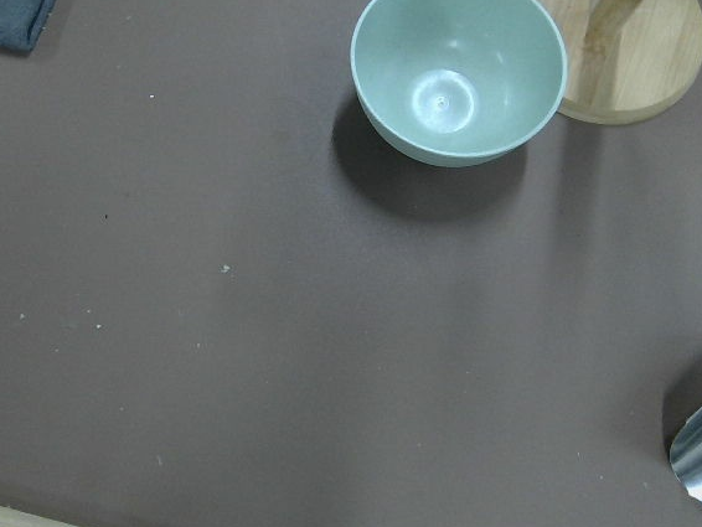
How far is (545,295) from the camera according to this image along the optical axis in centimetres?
37.4

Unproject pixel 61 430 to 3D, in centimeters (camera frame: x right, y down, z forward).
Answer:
(-17.7, 10.2, 34.5)

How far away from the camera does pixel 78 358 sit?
35.6 cm

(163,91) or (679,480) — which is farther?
(163,91)

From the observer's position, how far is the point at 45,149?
38.9cm

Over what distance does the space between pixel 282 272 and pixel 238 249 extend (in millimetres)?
32

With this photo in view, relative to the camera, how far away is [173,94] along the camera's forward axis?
40.2cm

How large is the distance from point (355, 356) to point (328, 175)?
124 mm

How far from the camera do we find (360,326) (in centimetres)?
36.6

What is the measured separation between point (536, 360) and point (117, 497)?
0.269m

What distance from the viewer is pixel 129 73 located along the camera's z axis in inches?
15.93

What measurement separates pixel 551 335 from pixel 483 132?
0.140 meters

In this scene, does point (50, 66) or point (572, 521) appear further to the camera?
point (50, 66)

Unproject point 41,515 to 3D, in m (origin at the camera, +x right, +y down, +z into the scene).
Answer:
(-0.183, 0.149, 0.333)

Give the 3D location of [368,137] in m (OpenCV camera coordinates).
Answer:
(0.012, -0.087, 0.398)

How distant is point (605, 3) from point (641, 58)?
0.049 m

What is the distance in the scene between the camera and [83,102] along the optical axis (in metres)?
0.398

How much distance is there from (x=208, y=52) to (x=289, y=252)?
0.525 ft

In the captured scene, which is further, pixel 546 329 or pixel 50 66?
pixel 50 66

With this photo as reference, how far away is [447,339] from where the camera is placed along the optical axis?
0.366 m

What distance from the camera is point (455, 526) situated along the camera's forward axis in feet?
1.110
